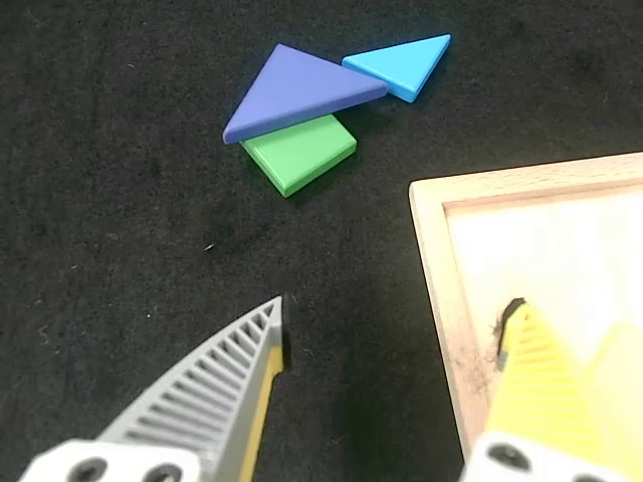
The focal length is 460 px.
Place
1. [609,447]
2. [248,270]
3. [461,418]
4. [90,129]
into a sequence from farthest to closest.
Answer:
[90,129]
[248,270]
[461,418]
[609,447]

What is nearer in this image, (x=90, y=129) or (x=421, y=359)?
(x=421, y=359)

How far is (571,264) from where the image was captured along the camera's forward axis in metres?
0.17

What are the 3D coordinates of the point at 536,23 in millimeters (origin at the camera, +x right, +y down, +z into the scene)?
(98, -92, 200)

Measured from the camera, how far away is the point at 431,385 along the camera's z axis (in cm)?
15.4

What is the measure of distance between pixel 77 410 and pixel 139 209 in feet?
0.24

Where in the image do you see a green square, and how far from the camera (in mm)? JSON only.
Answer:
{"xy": [302, 153], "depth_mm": 173}

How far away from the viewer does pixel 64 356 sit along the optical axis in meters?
0.16

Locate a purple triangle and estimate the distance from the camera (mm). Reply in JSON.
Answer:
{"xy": [296, 89], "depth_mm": 173}

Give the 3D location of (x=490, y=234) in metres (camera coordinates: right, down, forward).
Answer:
(0.066, 0.000, 0.169)

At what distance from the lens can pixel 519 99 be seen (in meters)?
0.19

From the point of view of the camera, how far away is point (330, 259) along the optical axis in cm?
16.8

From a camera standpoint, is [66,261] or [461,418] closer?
[461,418]

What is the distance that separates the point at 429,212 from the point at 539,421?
0.09 m

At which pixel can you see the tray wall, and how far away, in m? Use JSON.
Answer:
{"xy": [442, 282], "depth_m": 0.160}

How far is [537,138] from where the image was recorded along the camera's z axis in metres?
0.18

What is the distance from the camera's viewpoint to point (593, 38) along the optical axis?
196 millimetres

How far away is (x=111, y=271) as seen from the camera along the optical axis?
169 millimetres

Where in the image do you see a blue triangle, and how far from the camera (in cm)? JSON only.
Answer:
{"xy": [402, 62], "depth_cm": 18.5}

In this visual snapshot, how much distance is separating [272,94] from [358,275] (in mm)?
75
